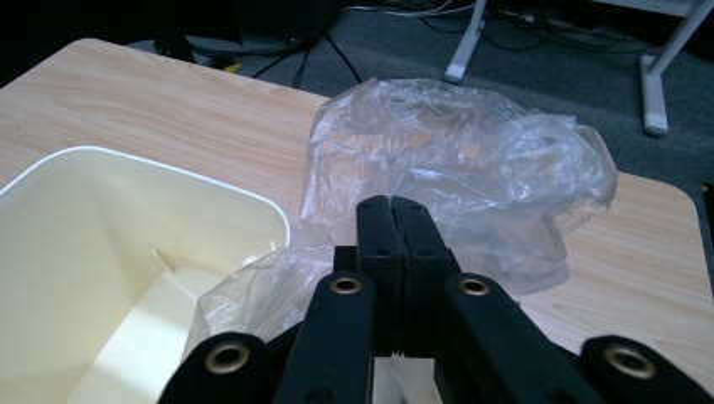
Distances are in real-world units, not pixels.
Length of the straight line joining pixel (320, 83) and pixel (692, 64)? about 162.1 centimeters
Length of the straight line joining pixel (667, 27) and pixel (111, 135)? about 214.1 centimeters
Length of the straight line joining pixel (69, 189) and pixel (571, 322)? about 36.3 centimeters
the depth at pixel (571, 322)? about 29.0 centimeters
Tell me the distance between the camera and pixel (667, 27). about 159.7 centimeters
